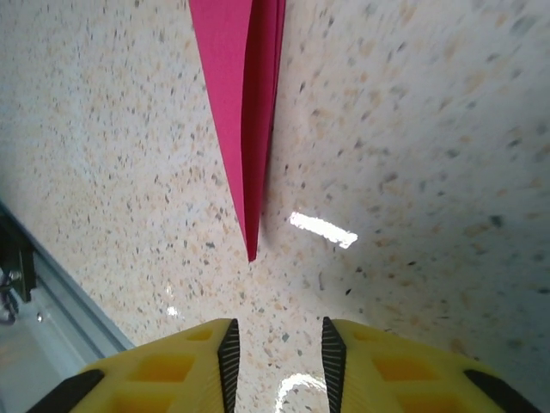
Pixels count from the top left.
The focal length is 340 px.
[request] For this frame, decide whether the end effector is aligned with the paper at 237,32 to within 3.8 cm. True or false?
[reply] false
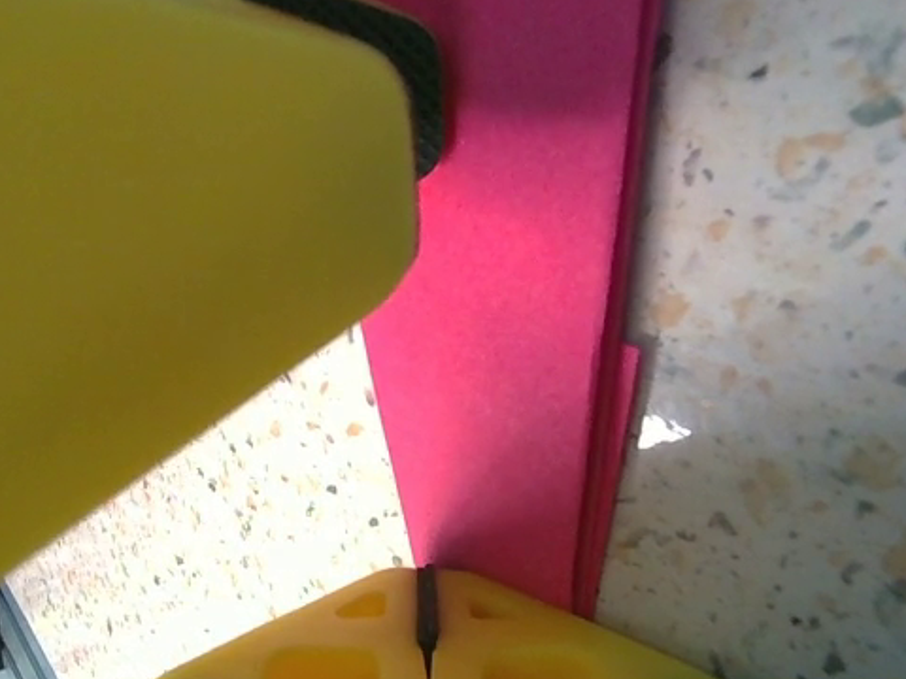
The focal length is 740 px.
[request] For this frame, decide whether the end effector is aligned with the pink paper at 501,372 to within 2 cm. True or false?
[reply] false
